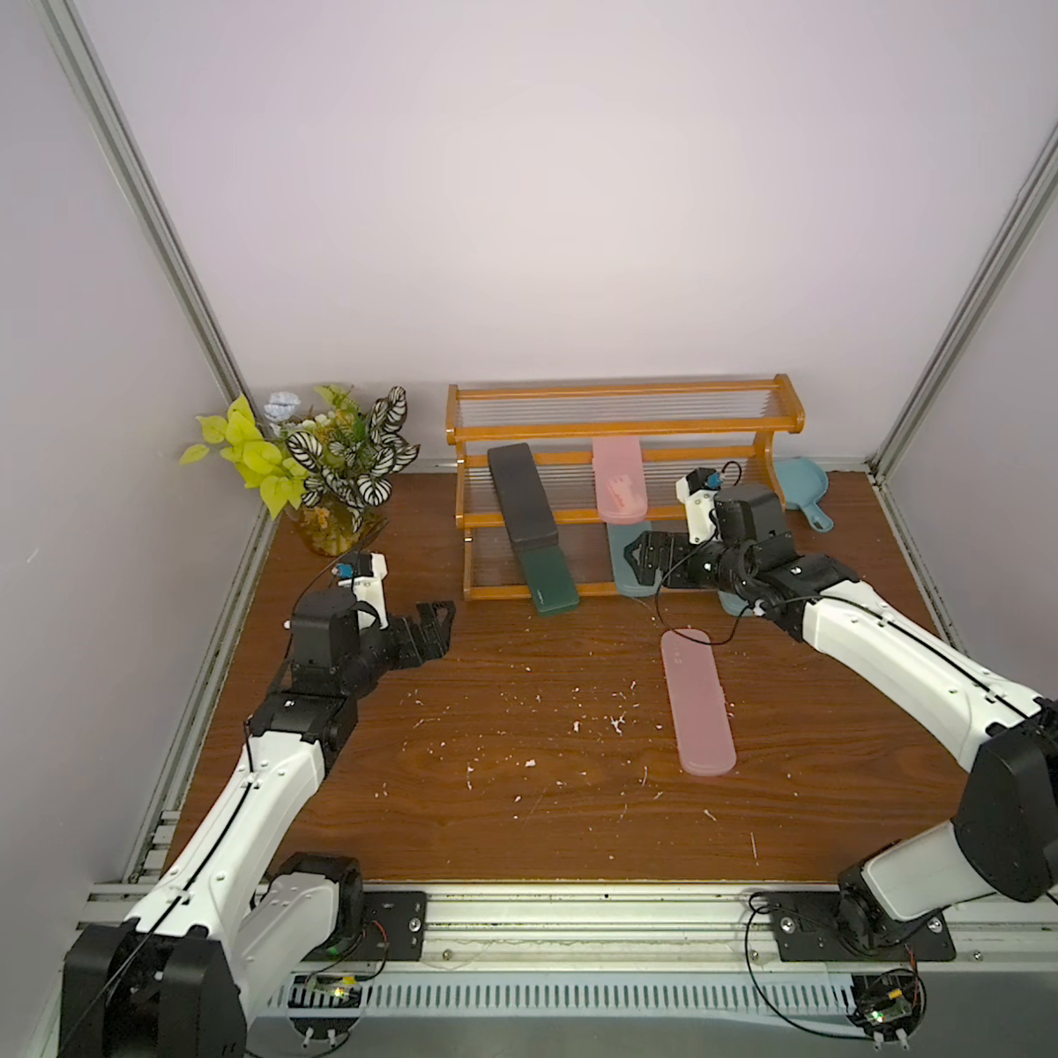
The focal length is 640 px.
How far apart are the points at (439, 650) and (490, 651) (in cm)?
24.9
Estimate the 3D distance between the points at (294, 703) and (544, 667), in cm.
43.2
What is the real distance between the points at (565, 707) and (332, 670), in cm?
40.3
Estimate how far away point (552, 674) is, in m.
0.960
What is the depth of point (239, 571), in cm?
115.3
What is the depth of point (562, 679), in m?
0.955
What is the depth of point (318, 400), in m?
1.006
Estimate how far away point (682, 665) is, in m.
0.944
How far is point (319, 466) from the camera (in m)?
0.886
